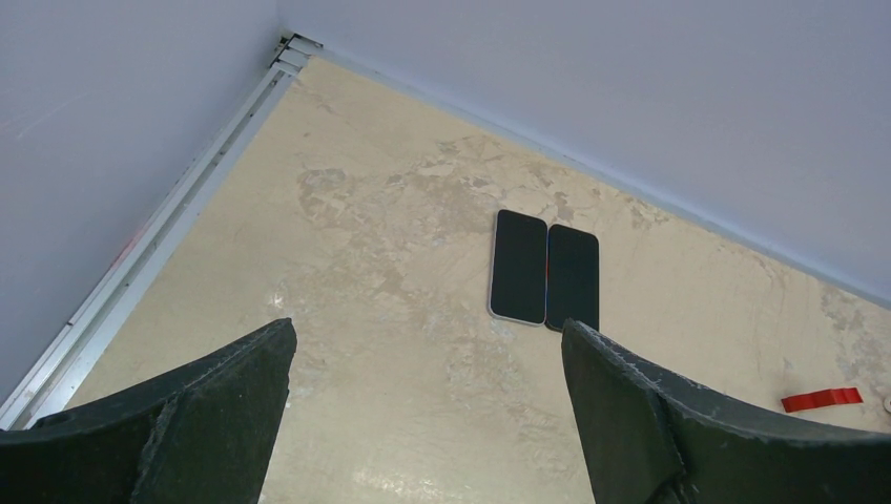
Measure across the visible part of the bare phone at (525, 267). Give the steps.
Actual span ~ 7.1 cm
Edge pixels: (491, 265), (546, 269)
Span in pixels = sqrt((546 - 491)**2 + (269 - 265)**2) = 55 px
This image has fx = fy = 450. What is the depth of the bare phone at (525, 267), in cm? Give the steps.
Depth = focal length * actual span / span in pixels = 450 * 7.1 / 55 = 58.1 cm
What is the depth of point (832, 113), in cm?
52.7
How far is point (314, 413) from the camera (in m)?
0.41
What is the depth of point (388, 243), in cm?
51.6
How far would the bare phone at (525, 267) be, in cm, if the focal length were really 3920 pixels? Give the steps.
Depth = focal length * actual span / span in pixels = 3920 * 7.1 / 55 = 506.0 cm
